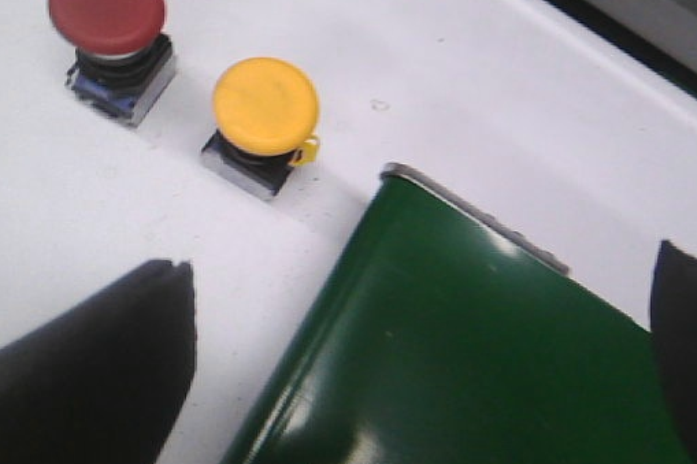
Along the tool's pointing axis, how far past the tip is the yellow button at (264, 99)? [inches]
5.5 in
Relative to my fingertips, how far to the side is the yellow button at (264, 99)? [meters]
Left: 0.056 m
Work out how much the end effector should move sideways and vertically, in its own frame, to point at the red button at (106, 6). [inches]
Left: 4.3 in; up: 1.4 in
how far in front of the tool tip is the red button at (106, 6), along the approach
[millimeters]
145 mm
